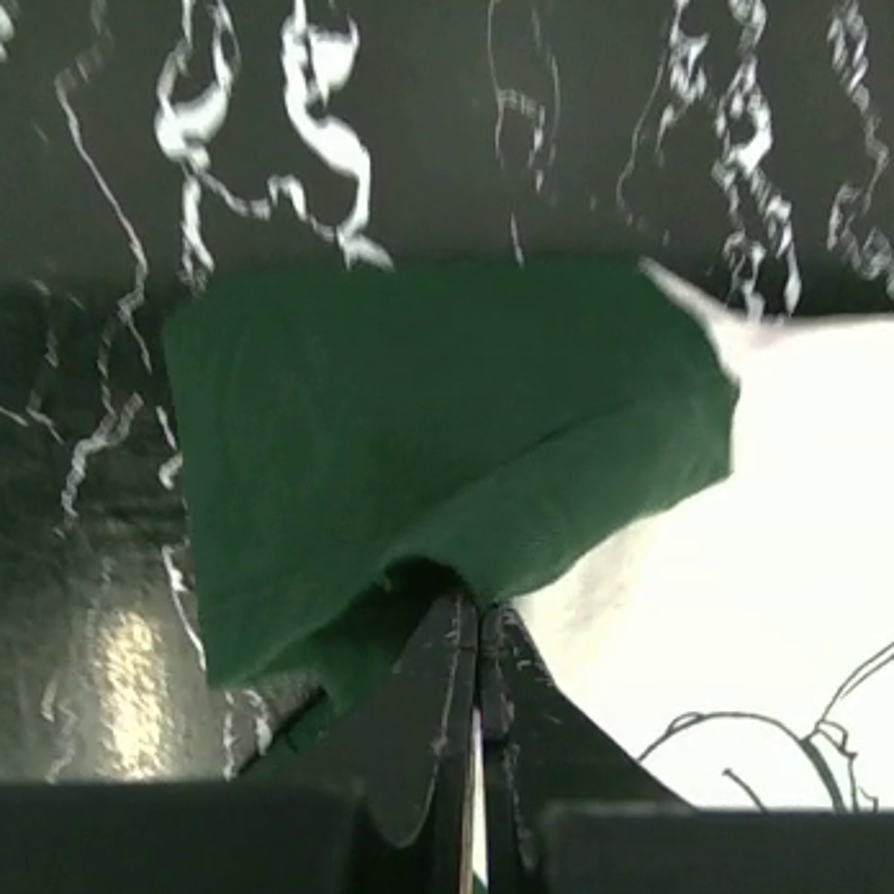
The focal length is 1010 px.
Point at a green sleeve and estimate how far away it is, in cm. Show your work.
Position in the image: (445, 430)
Endpoints: (189, 506), (732, 435)
Size in the image = √((732 - 189)² + (506 - 435)²) = 548 px
Real size ≈ 17.3 cm
Depth = focal length × real size / size in the image = 1010 × 17.3 / 548 = 31.9 cm
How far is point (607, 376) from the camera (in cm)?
32.3
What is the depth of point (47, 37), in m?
0.298
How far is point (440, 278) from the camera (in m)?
0.319
